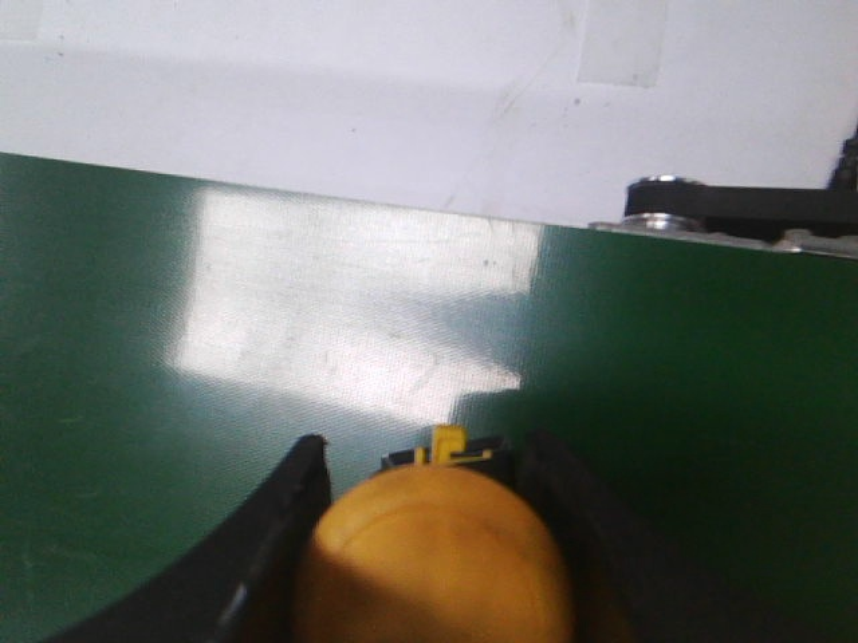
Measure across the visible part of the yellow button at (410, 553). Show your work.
Actual size ≈ 3.5 cm
Opposite edges: (309, 553), (561, 553)
Apparent size = 561 - 309 = 252 px
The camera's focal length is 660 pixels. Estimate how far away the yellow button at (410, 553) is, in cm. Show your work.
Depth = focal length × actual size / apparent size = 660 × 3.5 / 252 = 9.2 cm
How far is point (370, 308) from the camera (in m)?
0.191
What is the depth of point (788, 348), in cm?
17.3
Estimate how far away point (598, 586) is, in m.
0.077
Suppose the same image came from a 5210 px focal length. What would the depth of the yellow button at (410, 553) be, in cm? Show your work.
Depth = focal length × actual size / apparent size = 5210 × 3.5 / 252 = 72.4 cm
